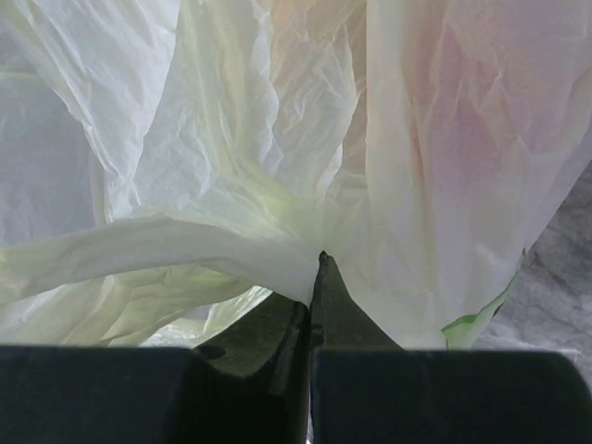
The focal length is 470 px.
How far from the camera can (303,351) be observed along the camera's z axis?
0.078m

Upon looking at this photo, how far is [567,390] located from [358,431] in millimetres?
15

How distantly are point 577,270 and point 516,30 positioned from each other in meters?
0.114

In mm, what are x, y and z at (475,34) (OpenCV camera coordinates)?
(74, -78, 185)

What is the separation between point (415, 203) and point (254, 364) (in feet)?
0.440

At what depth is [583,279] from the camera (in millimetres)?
210

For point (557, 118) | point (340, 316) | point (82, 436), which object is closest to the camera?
point (82, 436)

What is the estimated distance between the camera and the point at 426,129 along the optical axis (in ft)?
0.628

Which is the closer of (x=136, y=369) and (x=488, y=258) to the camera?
(x=136, y=369)

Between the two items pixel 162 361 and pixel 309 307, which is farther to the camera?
pixel 309 307

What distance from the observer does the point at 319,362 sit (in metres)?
0.035

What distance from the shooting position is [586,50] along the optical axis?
172mm

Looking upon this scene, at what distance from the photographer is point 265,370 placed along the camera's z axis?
0.064m

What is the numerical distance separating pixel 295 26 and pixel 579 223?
0.163 meters

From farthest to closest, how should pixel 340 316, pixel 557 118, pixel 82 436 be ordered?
1. pixel 557 118
2. pixel 340 316
3. pixel 82 436

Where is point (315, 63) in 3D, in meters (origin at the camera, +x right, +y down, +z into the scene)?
(0.010, -0.077, 0.227)

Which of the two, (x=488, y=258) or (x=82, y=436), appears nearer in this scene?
(x=82, y=436)

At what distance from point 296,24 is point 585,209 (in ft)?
0.525

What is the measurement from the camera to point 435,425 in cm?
3.0

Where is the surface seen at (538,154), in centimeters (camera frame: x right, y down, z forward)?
(10.1, -2.8, 18.6)

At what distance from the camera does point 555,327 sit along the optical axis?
0.749ft

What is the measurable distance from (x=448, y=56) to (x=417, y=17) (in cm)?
2.1

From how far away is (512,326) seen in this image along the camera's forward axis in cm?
24.8
